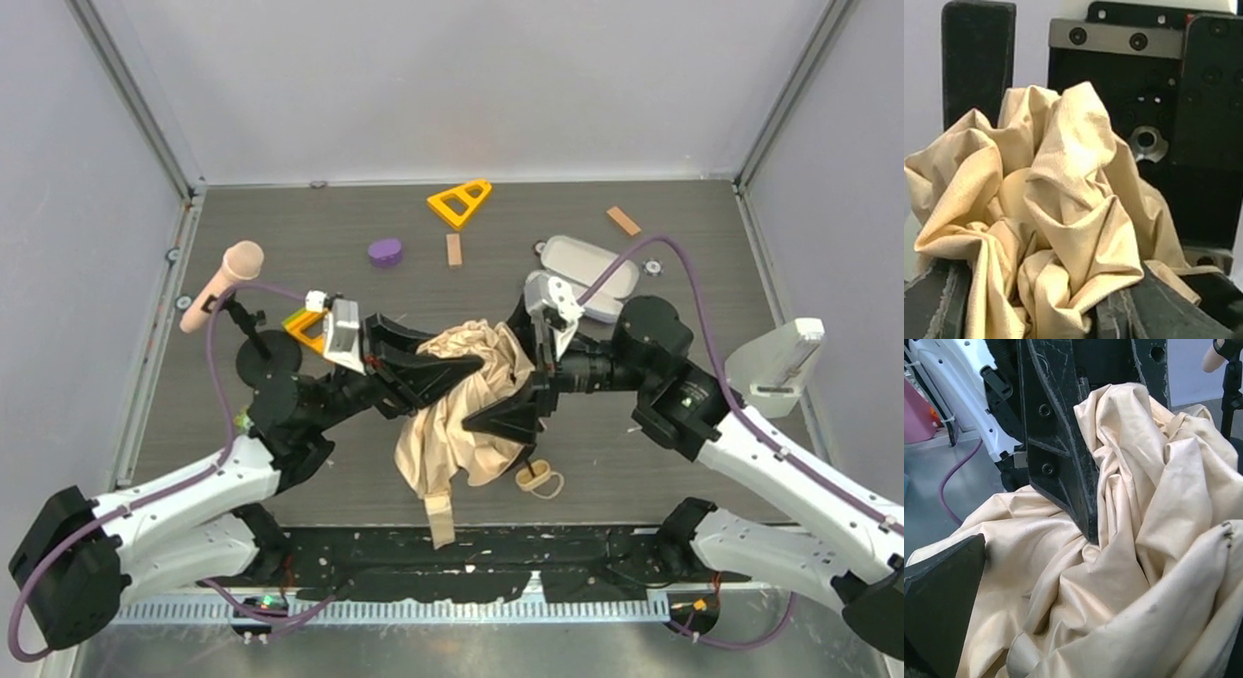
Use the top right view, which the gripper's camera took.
the point at (1234,119) depth: 8 inches
the point at (978,187) vs the point at (954,309) nearer camera: The point at (954,309)
distance camera to the cloth near (1055,192): 4 inches
camera-to-point at (1183,228) distance: 9 inches
farther from camera (the point at (932,125) vs the point at (1041,255)): The point at (932,125)
the point at (1099,291) depth from viewpoint: 4 inches
the point at (932,125) to the cloth near (1055,192) dist: 27 inches
